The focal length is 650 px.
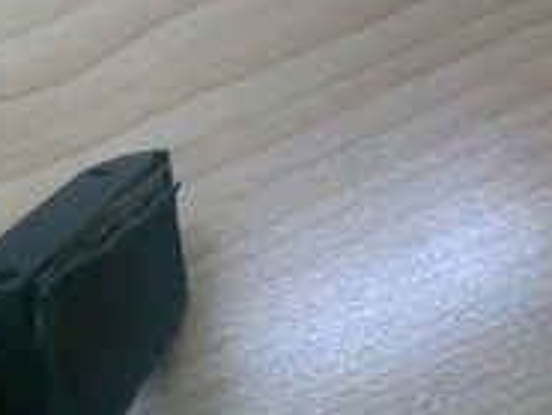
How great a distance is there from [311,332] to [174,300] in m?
0.021

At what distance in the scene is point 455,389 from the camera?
9.3cm

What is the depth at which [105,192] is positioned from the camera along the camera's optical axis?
8.2 centimetres

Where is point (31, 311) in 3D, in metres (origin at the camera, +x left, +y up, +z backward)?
(0.022, -0.010, -0.066)

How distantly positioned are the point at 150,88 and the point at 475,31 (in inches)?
2.42

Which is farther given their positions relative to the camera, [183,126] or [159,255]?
[183,126]

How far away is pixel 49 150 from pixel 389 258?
62mm

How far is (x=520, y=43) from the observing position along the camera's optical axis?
0.382ft

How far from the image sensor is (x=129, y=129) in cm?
12.1

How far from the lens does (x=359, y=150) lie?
0.112 meters

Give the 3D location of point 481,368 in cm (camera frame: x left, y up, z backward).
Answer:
(-3.1, -2.4, -9.4)

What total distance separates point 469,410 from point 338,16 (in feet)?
0.250

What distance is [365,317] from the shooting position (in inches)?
3.94

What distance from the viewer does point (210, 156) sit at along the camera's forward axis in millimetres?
116

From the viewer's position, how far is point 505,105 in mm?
112

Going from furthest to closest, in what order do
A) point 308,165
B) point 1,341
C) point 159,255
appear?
point 308,165 > point 159,255 > point 1,341

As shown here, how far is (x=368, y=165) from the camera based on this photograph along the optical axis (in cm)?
11.1

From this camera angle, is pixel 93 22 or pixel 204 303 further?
pixel 93 22

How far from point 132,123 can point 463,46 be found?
0.203ft

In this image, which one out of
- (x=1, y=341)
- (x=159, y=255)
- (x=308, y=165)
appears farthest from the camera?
(x=308, y=165)

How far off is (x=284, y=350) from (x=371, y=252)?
0.021m

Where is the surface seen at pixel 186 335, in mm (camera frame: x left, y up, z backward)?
(13, -19, -102)

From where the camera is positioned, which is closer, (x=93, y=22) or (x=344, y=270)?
(x=344, y=270)
